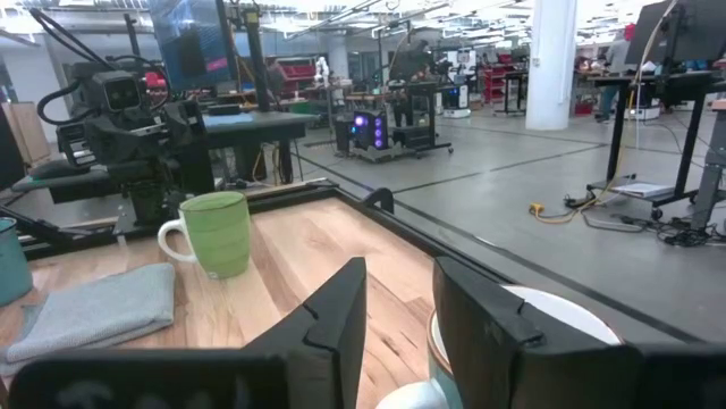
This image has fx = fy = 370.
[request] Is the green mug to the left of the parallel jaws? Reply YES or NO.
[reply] YES
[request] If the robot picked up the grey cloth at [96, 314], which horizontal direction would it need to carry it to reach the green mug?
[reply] right
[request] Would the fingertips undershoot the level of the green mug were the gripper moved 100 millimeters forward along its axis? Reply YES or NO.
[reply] YES
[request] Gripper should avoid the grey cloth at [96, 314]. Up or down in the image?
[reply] up
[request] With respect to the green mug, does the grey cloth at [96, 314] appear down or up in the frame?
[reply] down
